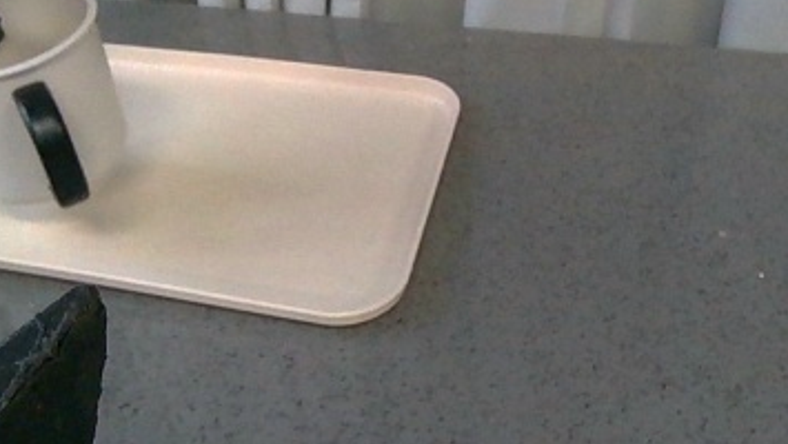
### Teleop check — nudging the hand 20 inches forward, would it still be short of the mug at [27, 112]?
Nope

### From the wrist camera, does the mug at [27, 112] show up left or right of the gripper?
left

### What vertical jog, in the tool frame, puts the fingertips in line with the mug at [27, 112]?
Down by 5.4 inches

